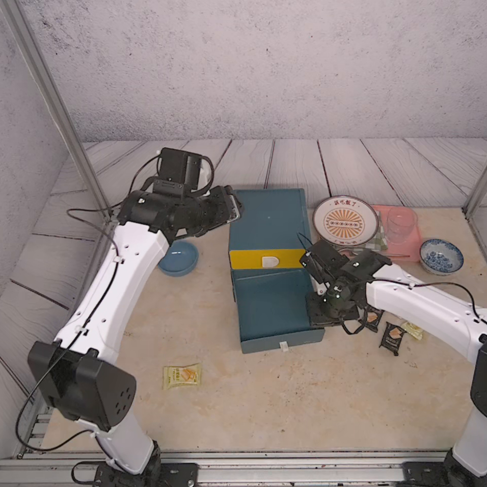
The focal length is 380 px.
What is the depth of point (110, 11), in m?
0.83
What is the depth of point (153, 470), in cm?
65.9
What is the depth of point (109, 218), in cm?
124.8
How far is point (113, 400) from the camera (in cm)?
46.3
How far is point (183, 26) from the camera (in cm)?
86.0
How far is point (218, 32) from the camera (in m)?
0.87
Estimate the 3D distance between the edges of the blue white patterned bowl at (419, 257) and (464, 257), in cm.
11.5
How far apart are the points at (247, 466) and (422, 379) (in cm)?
44.0
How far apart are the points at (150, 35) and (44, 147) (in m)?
0.38
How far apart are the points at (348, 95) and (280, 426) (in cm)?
80.4
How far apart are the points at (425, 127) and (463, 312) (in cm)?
69.8
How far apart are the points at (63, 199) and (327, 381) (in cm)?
82.7
